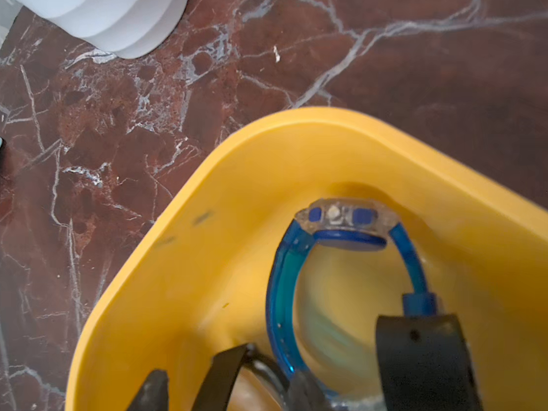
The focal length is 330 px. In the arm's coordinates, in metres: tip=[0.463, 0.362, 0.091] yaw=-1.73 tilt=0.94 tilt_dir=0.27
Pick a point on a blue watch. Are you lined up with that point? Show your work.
Blue watch: at (352, 224)
Where the gripper would land if lowered straight down: (287, 369)
Error right in the image ≈ 0.035 m
Error up in the image ≈ 0.049 m
Image right, in the arm's axes = (cos(yaw), sin(yaw)) = (cos(-1.73), sin(-1.73)) = (-0.159, -0.987)
Image up, in the arm's axes = (-sin(yaw), cos(yaw)) = (0.987, -0.159)
Move = error right * image right + error up * image up = 0.035 * (-0.159, -0.987) + 0.049 * (0.987, -0.159) = (0.043, -0.042) m
Goal = tip + move = (0.463, 0.362) + (0.043, -0.042) = (0.506, 0.320) m
Distance to move = sqrt(0.043^2 + (-0.042)^2) = 0.060 m
Lined up (within 0.02 m)? 0.060 >= 0.02, so no
